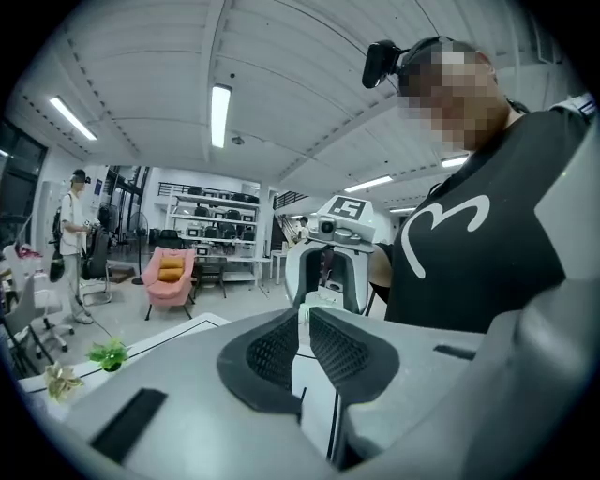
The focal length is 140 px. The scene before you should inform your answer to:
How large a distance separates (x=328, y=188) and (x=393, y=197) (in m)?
2.395

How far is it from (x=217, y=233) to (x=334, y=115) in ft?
10.248

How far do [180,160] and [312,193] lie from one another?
3.958 meters

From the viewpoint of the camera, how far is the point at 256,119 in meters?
1.770

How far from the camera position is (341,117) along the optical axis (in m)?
1.656

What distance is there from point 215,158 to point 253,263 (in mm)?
2818

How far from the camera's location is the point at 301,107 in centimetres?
154.0

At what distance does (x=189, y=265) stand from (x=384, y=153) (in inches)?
153.70

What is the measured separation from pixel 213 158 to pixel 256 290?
3.297m

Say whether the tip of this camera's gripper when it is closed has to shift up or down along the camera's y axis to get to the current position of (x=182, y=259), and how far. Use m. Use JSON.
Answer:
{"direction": "down", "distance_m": 0.263}

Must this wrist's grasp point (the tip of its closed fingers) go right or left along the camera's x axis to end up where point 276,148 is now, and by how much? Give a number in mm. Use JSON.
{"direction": "left", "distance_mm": 527}

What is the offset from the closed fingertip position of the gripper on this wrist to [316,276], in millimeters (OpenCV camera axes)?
(15, 5, 106)

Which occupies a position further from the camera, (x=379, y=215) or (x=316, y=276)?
(x=379, y=215)

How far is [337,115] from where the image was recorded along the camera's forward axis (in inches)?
64.41

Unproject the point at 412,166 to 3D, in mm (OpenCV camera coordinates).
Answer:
(2479, -1611, 2477)

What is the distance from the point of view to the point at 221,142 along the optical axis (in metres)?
1.832

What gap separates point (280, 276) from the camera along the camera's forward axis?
4.233 meters

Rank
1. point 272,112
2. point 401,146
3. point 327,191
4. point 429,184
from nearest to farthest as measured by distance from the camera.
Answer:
point 272,112, point 401,146, point 429,184, point 327,191

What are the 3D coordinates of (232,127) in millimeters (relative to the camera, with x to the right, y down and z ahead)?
(-1160, -1888, 1891)

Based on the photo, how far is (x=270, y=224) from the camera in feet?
19.722

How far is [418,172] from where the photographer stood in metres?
2.583

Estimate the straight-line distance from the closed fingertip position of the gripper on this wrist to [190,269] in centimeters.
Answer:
230.8

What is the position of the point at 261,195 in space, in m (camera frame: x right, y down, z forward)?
(-1.096, -1.166, 3.665)

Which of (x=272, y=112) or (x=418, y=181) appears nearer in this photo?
(x=272, y=112)

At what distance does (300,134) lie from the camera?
6.996 feet

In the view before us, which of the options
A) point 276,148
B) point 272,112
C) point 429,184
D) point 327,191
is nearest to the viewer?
point 272,112

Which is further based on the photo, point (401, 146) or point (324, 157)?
point (324, 157)
